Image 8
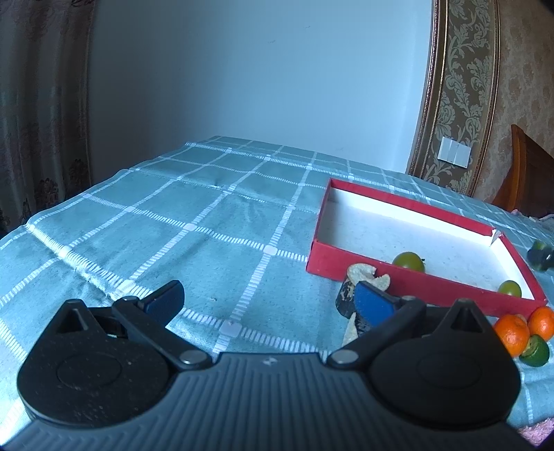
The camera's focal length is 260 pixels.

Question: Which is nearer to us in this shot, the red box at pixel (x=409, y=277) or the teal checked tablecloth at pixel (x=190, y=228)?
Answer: the red box

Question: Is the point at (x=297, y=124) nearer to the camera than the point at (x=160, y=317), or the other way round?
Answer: the point at (x=160, y=317)

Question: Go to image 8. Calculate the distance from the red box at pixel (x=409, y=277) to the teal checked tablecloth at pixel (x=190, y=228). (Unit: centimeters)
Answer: around 22.4 centimetres

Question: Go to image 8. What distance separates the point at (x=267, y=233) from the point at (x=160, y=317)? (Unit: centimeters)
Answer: around 18.8 centimetres

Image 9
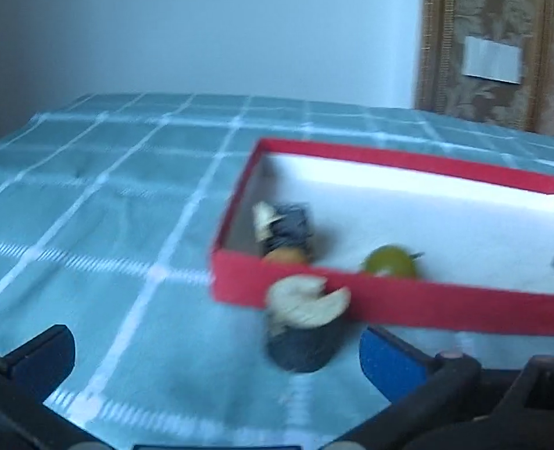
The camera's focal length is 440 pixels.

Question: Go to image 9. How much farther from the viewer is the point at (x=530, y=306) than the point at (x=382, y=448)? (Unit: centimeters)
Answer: around 14.3 centimetres

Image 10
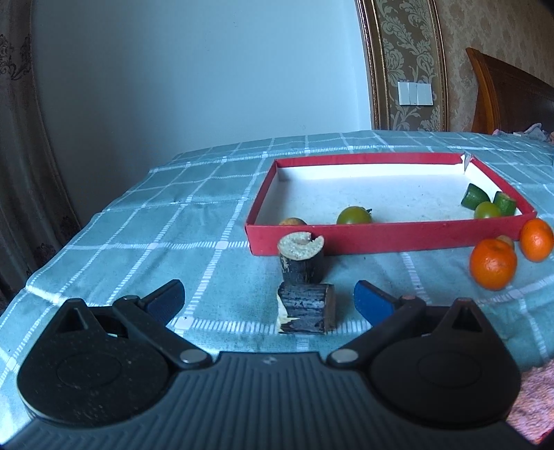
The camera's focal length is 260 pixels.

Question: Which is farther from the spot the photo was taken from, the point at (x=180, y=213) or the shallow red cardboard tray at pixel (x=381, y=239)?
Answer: the point at (x=180, y=213)

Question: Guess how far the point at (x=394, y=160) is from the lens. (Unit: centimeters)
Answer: around 35.0 centimetres

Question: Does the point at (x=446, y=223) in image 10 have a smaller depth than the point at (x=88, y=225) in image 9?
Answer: yes

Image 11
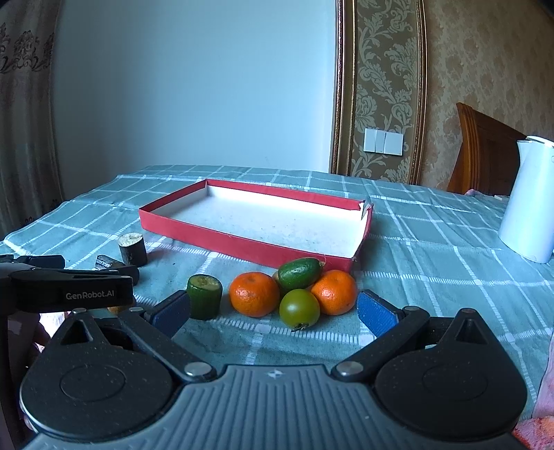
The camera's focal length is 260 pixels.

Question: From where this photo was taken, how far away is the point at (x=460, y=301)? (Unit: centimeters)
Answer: around 24.1 centimetres

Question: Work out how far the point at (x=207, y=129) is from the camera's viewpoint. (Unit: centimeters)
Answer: around 92.4 centimetres

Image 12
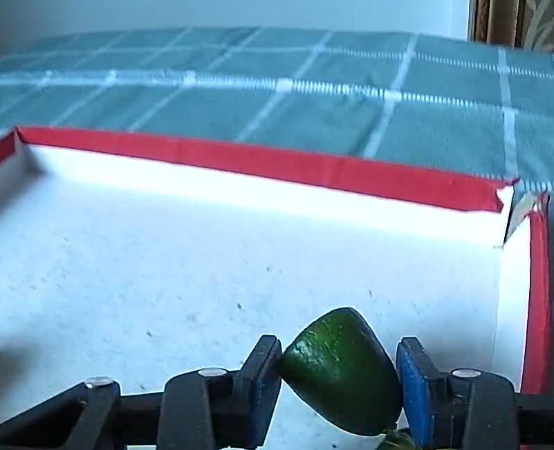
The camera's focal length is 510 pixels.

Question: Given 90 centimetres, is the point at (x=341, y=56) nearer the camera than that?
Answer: yes

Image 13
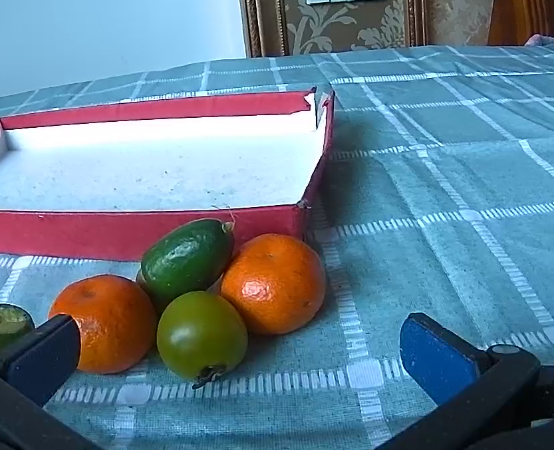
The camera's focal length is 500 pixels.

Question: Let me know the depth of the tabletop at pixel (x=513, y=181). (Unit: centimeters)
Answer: around 31.8 centimetres

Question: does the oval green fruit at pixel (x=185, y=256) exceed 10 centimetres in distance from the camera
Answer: yes

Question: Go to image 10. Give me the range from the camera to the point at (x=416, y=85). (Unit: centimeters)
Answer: around 77.5 centimetres

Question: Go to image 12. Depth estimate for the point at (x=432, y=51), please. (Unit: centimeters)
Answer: around 47.9 centimetres

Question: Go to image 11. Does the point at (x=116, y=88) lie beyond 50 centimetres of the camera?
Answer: yes

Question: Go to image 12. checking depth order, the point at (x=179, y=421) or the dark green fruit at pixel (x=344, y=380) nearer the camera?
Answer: the point at (x=179, y=421)

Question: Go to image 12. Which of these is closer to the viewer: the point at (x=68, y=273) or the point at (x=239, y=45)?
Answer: the point at (x=68, y=273)

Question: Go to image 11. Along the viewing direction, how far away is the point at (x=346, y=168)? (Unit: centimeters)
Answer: around 94.9 centimetres

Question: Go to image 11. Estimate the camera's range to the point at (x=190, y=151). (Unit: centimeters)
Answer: around 95.4 centimetres

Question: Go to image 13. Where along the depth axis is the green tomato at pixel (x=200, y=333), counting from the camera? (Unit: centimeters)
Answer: around 18.2 centimetres

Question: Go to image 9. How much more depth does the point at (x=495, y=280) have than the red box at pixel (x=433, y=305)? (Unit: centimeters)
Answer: around 5.6 centimetres

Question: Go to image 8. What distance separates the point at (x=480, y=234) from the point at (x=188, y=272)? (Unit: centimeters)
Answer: around 44.0 centimetres

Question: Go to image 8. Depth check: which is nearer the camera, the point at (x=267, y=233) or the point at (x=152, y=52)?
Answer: the point at (x=267, y=233)

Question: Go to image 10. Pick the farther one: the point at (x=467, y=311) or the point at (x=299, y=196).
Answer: the point at (x=299, y=196)

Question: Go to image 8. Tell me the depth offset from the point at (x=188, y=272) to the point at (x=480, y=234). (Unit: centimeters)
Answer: around 11.5 centimetres

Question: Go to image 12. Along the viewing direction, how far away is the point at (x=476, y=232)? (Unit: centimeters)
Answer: around 23.7 centimetres

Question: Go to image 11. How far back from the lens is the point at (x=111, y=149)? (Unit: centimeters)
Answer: around 90.9 centimetres

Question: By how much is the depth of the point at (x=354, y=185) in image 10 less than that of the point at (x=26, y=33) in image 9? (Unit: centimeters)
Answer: 37.8 centimetres

